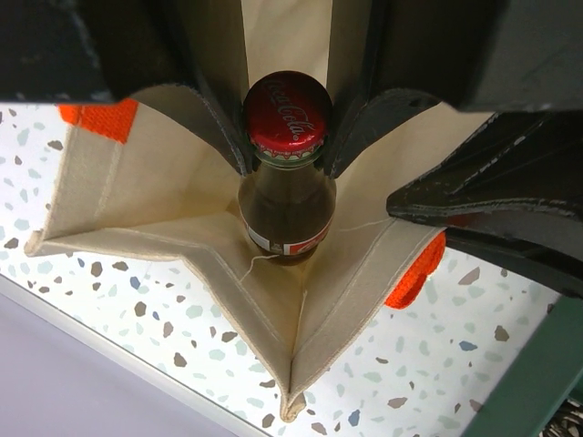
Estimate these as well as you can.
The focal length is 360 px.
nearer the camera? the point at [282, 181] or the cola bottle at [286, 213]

the point at [282, 181]

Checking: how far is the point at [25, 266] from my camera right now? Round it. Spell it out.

forty-three centimetres

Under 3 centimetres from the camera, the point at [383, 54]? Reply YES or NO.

NO

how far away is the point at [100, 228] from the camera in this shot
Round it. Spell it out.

eighteen centimetres

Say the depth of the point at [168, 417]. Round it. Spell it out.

forty-three centimetres

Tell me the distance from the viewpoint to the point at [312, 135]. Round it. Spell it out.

ten centimetres

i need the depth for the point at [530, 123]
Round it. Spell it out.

twelve centimetres

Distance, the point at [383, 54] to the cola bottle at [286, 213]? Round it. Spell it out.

eleven centimetres

